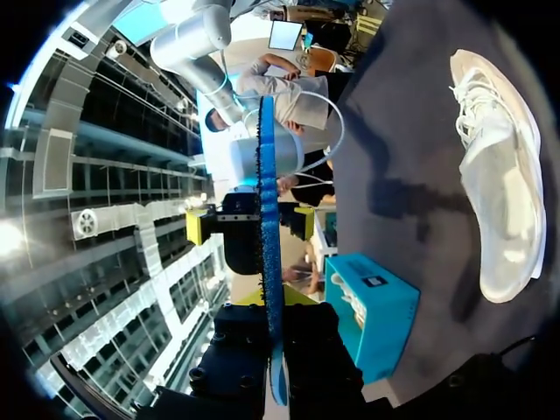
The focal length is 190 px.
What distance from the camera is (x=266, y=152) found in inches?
2.97

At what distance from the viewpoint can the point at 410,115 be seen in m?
0.272

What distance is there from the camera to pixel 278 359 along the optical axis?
71 millimetres

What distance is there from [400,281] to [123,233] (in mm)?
5322

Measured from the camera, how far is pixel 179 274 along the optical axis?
4.812m

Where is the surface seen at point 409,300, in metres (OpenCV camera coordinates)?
(0.275, 0.181, 0.286)

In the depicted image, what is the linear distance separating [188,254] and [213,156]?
4671 millimetres

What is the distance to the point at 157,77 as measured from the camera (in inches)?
154.41

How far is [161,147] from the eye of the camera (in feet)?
14.622

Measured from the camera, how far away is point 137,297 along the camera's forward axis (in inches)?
120.03

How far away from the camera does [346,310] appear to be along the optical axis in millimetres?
657

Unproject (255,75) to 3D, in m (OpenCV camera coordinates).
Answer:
(-0.138, -0.829, 0.873)

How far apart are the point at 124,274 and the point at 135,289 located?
52.5cm

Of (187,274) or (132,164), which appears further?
(187,274)

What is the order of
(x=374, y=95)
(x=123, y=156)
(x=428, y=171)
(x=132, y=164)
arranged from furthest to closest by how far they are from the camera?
(x=132, y=164)
(x=123, y=156)
(x=374, y=95)
(x=428, y=171)

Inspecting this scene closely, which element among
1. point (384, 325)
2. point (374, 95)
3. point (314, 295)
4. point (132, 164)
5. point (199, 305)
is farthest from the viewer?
point (199, 305)

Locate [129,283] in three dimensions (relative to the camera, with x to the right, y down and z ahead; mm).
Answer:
(-3807, 1786, 3366)

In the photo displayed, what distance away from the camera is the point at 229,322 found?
0.235 feet

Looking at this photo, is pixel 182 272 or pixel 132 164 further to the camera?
pixel 182 272

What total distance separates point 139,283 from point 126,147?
3.497 meters

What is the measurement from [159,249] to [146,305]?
6.190ft

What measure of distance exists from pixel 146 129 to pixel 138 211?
257.1 centimetres
